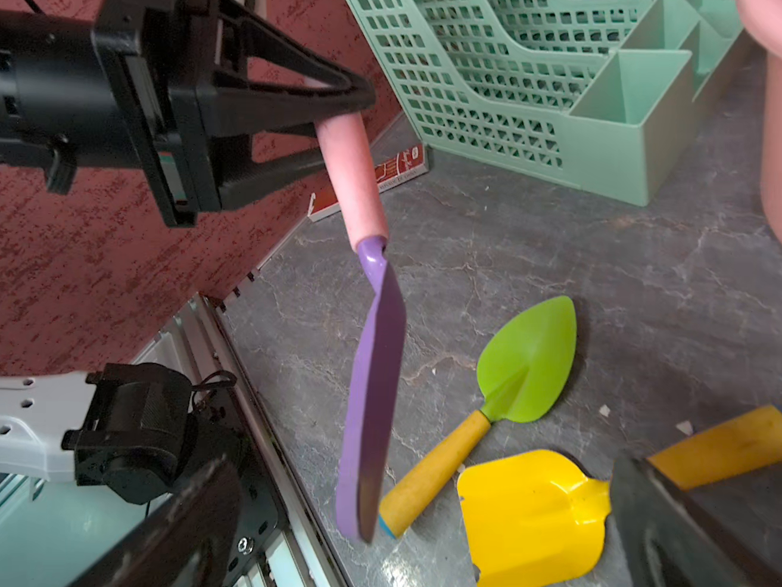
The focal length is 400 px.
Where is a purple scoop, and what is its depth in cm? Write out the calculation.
Position in the image: (373, 390)
Edges: (349, 387), (396, 391)
Apparent span = √((396 - 349)² + (391 - 387)²) = 47 px
Actual span ≈ 1.5 cm
Distance from the camera = focal length · actual span / apparent span = 400 · 1.5 / 47 = 12.8 cm
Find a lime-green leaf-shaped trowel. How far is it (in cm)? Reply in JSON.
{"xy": [528, 355], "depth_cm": 33.2}
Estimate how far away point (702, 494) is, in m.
0.239
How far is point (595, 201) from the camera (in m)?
0.391
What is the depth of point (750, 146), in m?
0.348
